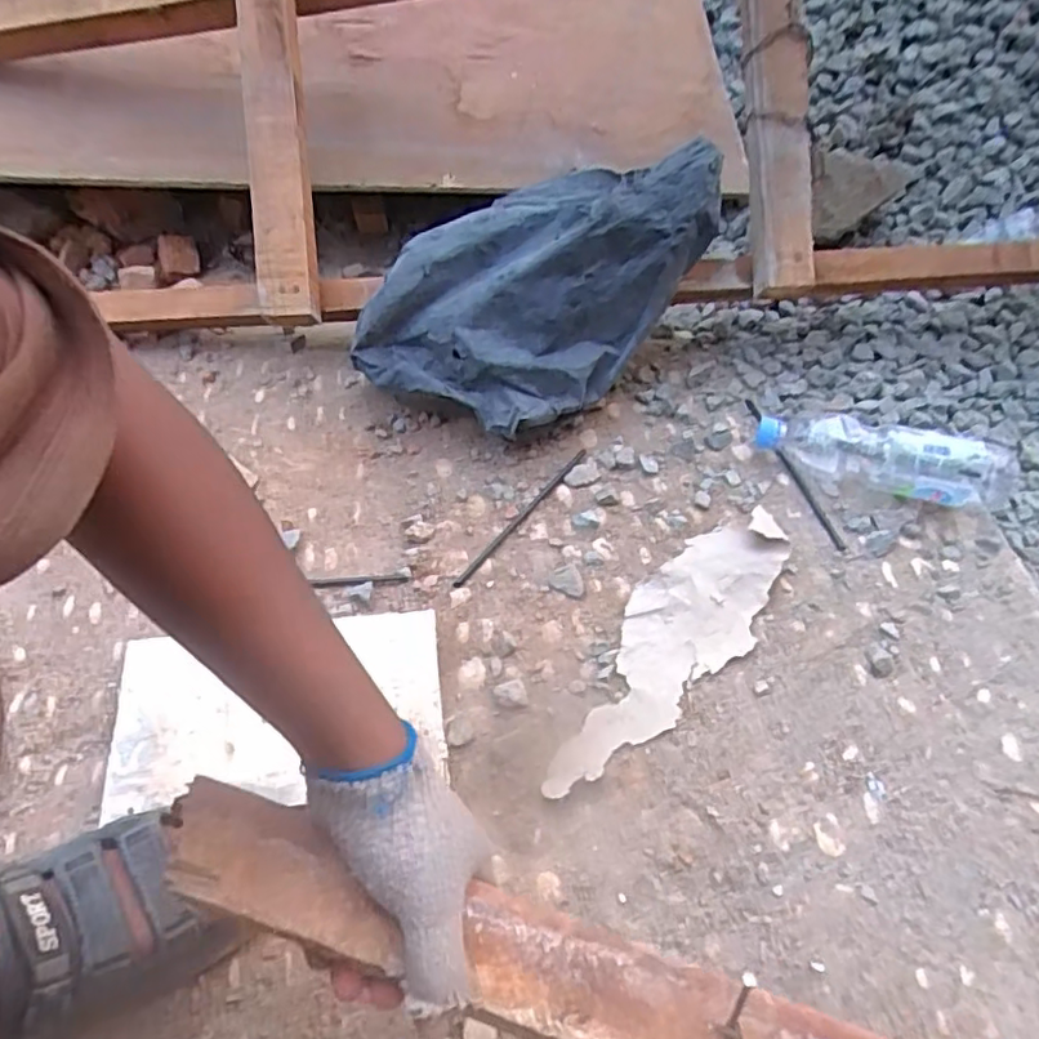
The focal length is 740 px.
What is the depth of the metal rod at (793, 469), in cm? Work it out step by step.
Endpoints: (745, 399), (842, 553)
Real span ~ 19.2 cm
Apparent span = sqrt((842 - 745)**2 + (553 - 399)**2) = 182 px
Depth = focal length * real span / apparent span = 740 * 19.2 / 182 = 78.1 cm
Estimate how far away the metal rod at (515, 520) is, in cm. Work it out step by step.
Endpoints: (586, 450), (452, 588)
Real span ~ 19.1 cm
Apparent span = sqrt((586 - 452)**2 + (588 - 450)**2) = 192 px
Depth = focal length * real span / apparent span = 740 * 19.1 / 192 = 73.6 cm
